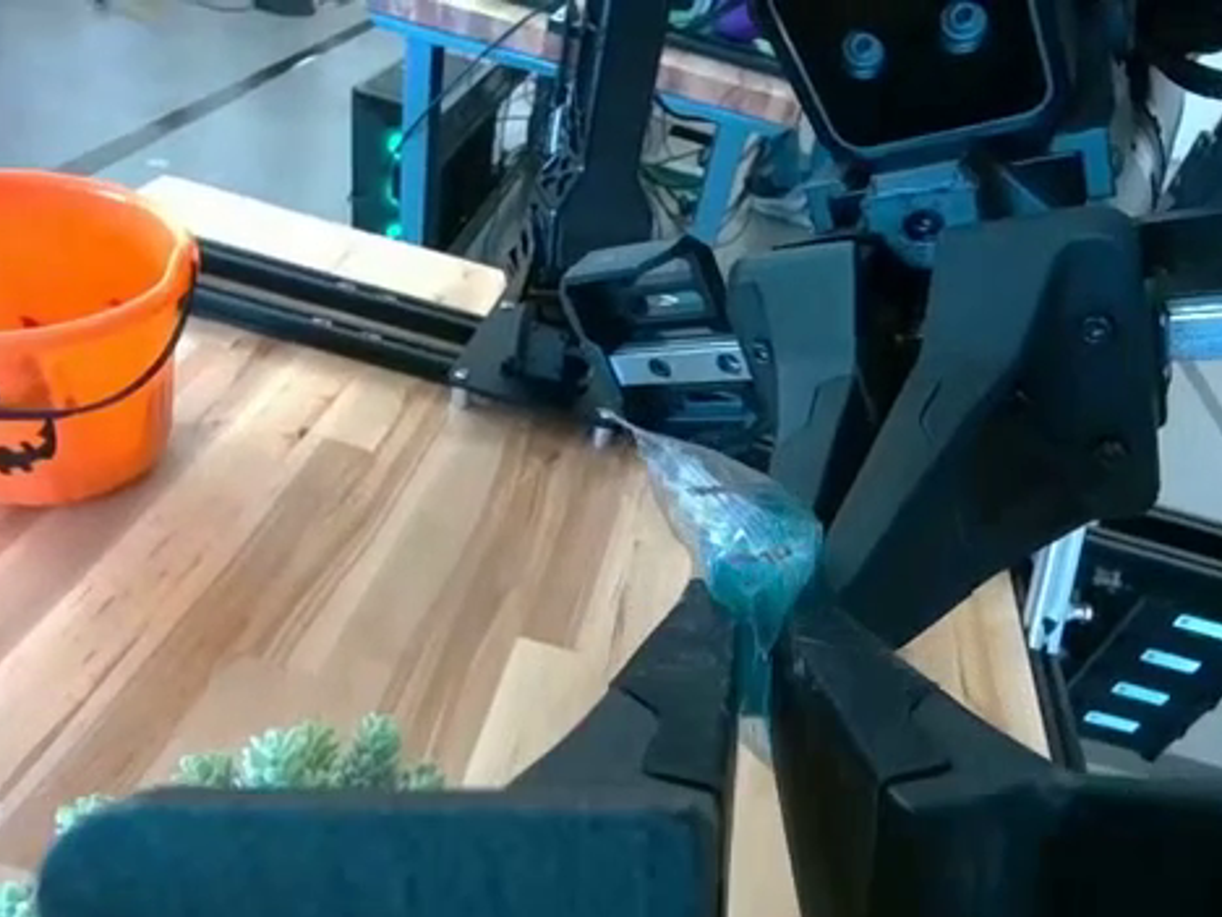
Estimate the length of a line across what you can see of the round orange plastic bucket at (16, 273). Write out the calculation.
True span ~ 18.4 cm
Edges: (15, 171), (15, 502)
Span in pixels = 502 - 171 = 331 px
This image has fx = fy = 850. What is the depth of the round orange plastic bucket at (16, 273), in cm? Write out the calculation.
Distance = focal length * true span / span in pixels = 850 * 18.4 / 331 = 47.3 cm
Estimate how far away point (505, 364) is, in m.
0.614
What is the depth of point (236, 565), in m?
0.463
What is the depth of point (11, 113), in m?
2.563
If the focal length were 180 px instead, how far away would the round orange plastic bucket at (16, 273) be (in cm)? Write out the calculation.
Distance = focal length * true span / span in pixels = 180 * 18.4 / 331 = 10.0 cm
